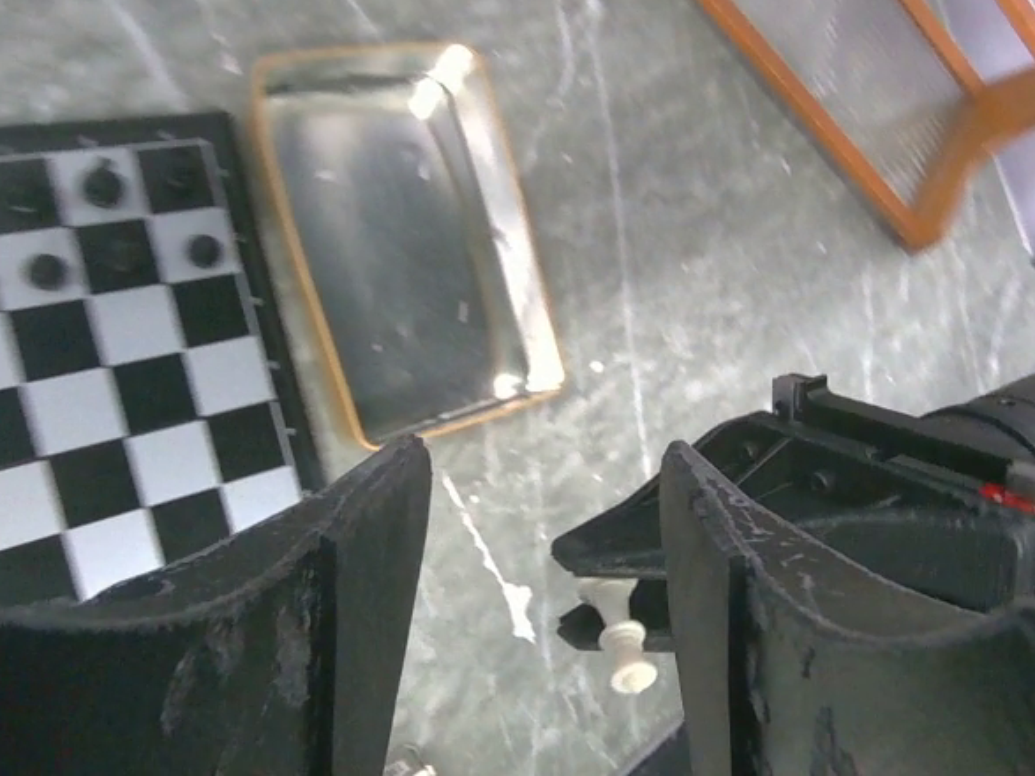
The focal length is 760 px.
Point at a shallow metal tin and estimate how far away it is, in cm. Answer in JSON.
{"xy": [397, 201], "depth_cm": 41.6}
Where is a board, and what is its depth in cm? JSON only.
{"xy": [69, 436], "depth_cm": 32.4}
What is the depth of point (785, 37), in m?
0.573
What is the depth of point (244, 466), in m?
0.357
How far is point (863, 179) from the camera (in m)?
0.575
